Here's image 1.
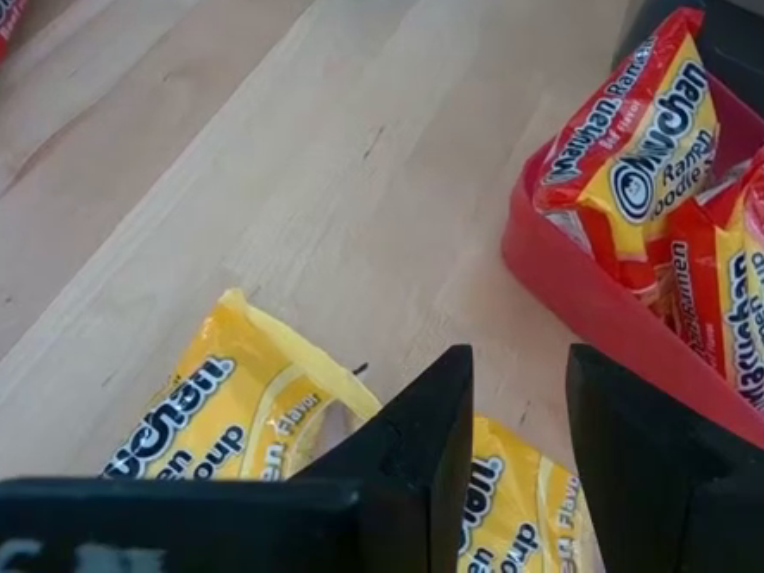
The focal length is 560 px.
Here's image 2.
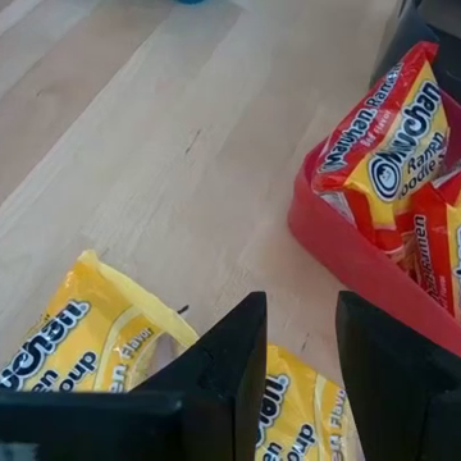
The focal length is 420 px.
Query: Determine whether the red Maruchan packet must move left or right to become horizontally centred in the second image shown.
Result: left
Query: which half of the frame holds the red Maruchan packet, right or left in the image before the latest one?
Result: right
